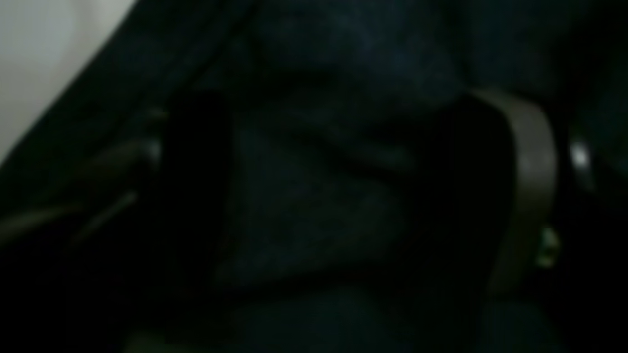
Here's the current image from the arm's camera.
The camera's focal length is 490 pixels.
<question>Where along the depth axis is the spot at (x=35, y=7), counting from the camera?</question>
<answer>Roughly 11.8 cm.</answer>
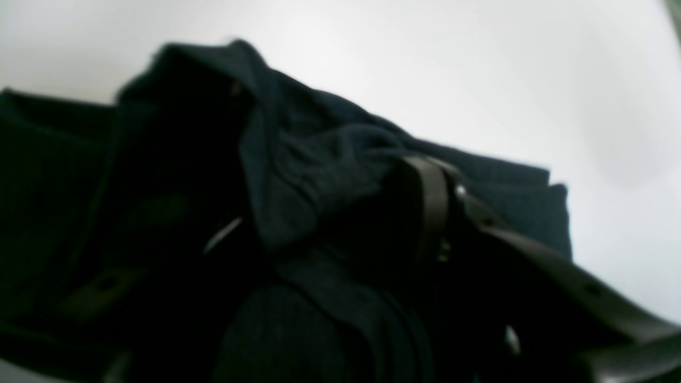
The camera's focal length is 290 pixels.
<question>Where along the depth axis is the spot at (x=548, y=43), counting from the camera?</question>
<answer>Roughly 20.8 cm.</answer>
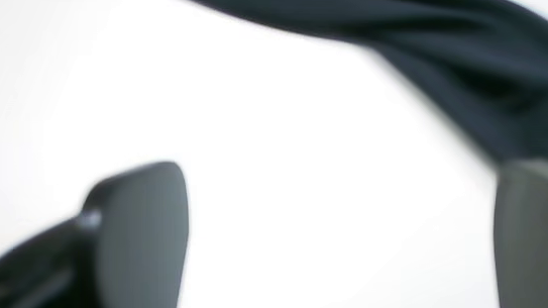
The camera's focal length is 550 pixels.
<question>Where along the depth axis is the spot at (x=217, y=104), counting from the camera?</question>
<answer>Roughly 22.1 cm.</answer>
